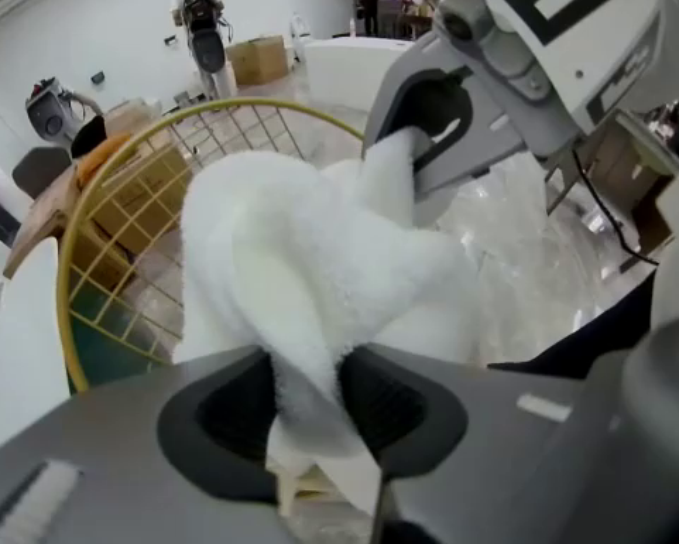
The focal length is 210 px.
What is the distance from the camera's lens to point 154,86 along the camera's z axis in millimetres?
1439

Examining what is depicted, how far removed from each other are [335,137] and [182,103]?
8.116 feet

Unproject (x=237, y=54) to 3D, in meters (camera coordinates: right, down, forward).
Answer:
(-1.304, -3.016, 1.795)

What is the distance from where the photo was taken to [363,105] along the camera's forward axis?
150.6cm

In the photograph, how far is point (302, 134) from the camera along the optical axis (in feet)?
4.565

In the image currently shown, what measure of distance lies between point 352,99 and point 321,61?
0.458m

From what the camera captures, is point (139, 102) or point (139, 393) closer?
point (139, 393)

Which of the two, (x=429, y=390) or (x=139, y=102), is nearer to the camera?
(x=429, y=390)

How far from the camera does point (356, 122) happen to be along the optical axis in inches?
57.57

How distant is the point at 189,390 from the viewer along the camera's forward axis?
0.054 metres

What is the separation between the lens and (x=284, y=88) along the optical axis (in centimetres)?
198.7

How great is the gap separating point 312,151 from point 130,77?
9.062 feet

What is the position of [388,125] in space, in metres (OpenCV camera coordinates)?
(0.038, -0.099, 0.126)

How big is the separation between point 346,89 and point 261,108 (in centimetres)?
91.0

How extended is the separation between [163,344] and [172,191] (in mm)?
745

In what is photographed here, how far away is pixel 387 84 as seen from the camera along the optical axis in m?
0.113

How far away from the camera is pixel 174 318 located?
74.6 cm

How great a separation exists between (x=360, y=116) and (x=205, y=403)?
6.552ft

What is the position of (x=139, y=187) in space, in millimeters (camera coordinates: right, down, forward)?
(-915, -368, 659)

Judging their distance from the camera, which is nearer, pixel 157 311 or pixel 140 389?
pixel 140 389

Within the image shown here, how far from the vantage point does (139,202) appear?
2.308 feet
